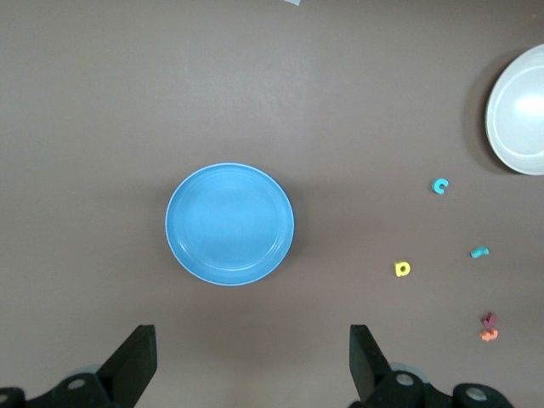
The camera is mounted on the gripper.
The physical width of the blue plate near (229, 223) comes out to 19.8 cm.
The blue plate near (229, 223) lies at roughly 52.9 cm from the camera.
